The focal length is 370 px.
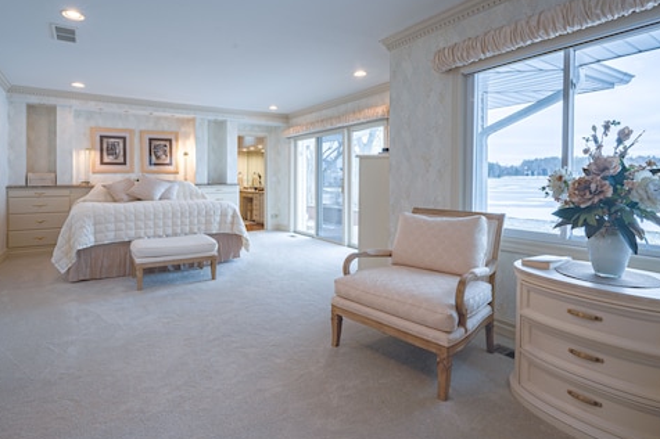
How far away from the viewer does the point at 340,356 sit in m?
2.52

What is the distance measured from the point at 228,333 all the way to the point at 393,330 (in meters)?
1.32

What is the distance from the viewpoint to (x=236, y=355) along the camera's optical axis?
97.5 inches

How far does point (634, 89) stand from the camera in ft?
7.78

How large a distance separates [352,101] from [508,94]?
139 inches

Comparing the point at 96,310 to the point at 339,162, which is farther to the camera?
the point at 339,162

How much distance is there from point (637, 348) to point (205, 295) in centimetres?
327

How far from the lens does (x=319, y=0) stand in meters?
2.85

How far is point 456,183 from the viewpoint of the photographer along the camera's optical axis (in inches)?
124

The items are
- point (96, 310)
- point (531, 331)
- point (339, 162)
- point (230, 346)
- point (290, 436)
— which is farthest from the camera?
point (339, 162)

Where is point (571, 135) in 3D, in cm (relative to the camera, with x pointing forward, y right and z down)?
(261, 163, -58)

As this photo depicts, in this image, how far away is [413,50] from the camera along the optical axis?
3431 millimetres

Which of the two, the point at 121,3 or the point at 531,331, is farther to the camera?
the point at 121,3

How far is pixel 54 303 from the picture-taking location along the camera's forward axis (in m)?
3.31

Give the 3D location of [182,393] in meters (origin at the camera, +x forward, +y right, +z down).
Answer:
(2.01, -0.82, 0.96)

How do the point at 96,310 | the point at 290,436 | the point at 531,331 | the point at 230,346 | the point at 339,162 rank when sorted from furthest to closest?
the point at 339,162 > the point at 96,310 > the point at 230,346 > the point at 531,331 > the point at 290,436

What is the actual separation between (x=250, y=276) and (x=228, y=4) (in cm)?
295

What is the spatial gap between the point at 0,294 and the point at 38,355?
182 cm

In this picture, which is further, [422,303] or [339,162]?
[339,162]

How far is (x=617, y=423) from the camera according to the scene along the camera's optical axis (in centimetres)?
176

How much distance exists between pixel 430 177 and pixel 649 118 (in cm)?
146

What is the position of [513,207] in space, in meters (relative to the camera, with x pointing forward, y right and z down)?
(2.99, 1.42, -0.11)

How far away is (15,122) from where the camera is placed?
535 centimetres
